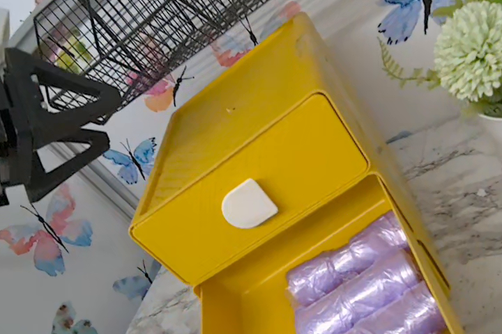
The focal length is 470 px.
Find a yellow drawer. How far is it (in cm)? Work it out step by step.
Position in the image: (304, 161)
Edge pixels: (159, 260), (345, 128)
Apparent span = sqrt((345 - 159)^2 + (260 - 128)^2) = 228 px
Real span: about 18.0 cm
Depth = focal length * real span / apparent span = 470 * 18.0 / 228 = 37.1 cm
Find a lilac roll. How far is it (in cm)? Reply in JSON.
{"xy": [327, 317], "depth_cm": 34.8}
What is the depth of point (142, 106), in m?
0.722
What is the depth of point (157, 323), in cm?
72.5
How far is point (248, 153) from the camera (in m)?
0.336
